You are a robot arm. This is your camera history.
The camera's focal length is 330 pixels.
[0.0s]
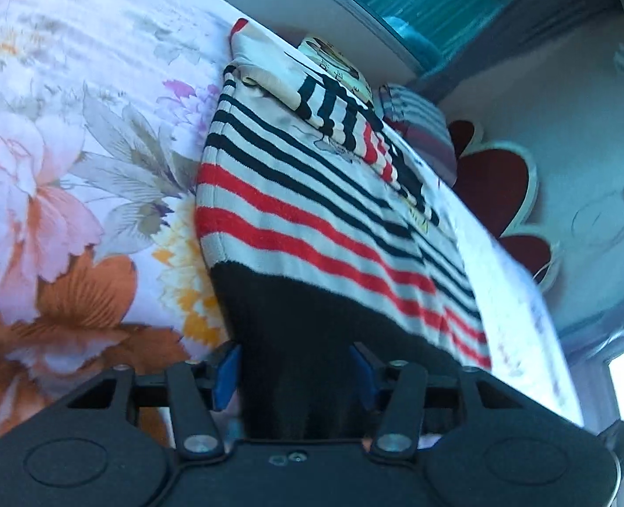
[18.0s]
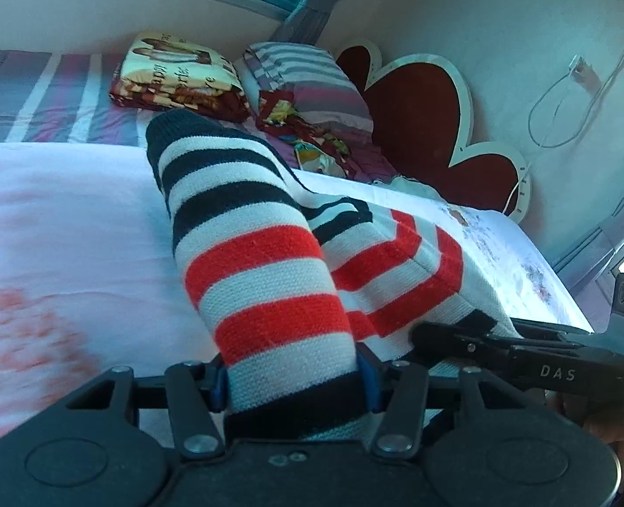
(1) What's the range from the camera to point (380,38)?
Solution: It's about 61.7 inches away.
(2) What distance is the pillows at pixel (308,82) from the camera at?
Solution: Close to 47.9 inches.
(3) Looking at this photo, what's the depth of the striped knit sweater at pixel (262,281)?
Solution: Maybe 4.8 inches.
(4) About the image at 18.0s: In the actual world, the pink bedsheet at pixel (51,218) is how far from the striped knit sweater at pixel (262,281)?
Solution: Around 8.2 inches.
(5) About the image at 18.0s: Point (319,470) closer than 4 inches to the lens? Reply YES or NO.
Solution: YES
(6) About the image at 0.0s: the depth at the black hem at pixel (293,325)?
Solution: Roughly 7.2 inches.
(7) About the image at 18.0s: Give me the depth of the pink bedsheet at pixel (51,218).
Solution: About 7.8 inches from the camera.
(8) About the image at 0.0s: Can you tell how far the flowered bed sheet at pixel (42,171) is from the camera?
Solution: That's 4.7 inches.
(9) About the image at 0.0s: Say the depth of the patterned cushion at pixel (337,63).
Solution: Approximately 55.9 inches.
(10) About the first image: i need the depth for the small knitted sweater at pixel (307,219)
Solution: 10.0 inches or so.
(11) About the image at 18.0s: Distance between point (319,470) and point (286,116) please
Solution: About 50.6 inches, straight-line.
